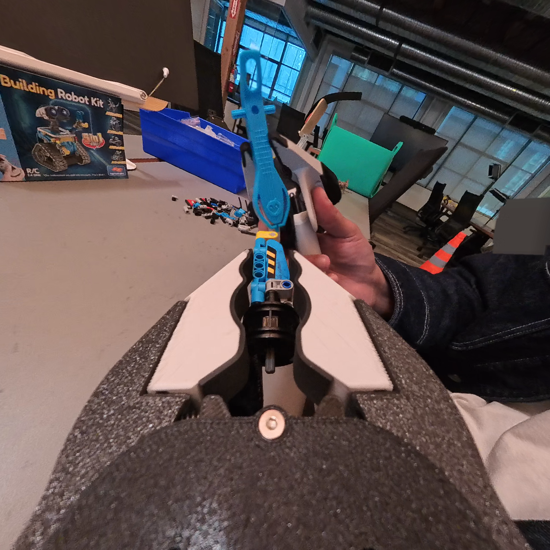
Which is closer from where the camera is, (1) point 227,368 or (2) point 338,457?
(2) point 338,457

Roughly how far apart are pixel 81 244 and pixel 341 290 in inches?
12.01

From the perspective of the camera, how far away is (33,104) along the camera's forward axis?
296 millimetres

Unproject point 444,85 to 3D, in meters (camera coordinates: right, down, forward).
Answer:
(3.518, -3.928, 4.791)

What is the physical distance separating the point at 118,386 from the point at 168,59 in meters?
0.598

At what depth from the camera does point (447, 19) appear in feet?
11.617

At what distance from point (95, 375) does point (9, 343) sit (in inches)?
2.51

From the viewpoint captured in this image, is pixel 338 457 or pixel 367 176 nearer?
pixel 338 457

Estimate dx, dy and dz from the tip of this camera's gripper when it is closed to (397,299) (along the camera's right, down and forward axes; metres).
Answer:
(0.145, 0.044, 0.120)

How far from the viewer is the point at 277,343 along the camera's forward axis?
107 millimetres

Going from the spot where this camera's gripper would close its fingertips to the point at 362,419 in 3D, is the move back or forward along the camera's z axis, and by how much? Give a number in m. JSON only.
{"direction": "back", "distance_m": 0.095}

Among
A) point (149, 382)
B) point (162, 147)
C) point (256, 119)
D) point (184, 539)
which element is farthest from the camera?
point (162, 147)

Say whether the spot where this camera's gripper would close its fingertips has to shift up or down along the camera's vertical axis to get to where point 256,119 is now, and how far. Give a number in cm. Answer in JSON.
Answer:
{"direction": "up", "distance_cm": 8.2}

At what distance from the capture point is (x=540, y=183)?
4931 millimetres

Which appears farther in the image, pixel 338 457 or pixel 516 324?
pixel 516 324

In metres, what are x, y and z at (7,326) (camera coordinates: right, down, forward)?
(-0.202, 0.039, 0.174)

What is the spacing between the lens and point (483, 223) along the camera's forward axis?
4.486 metres

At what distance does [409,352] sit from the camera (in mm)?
73

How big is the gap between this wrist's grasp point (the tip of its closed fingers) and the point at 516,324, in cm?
32.8

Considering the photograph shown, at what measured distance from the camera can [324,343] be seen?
0.075 metres

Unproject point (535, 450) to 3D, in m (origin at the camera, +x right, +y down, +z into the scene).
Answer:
(0.245, 0.165, 0.217)

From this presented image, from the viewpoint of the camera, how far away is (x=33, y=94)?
292 millimetres

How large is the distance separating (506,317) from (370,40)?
20.632ft

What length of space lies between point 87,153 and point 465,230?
14.321 feet

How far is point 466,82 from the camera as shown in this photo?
4.167m

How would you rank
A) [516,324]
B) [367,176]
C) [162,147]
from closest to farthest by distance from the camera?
[516,324] < [162,147] < [367,176]

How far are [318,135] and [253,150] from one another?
15.110ft
